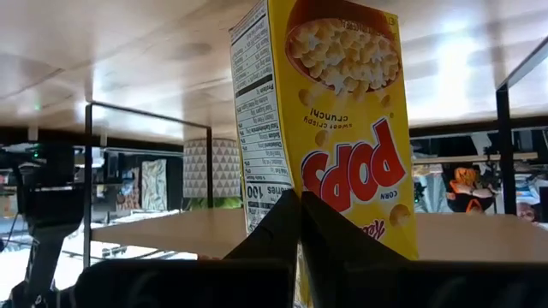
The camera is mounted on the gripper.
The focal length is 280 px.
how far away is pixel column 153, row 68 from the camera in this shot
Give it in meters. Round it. 0.21
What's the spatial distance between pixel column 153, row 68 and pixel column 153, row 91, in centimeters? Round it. 6
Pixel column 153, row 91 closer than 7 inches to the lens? no
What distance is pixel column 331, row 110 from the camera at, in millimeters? 120
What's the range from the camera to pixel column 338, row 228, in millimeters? 73
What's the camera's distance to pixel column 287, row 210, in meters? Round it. 0.09
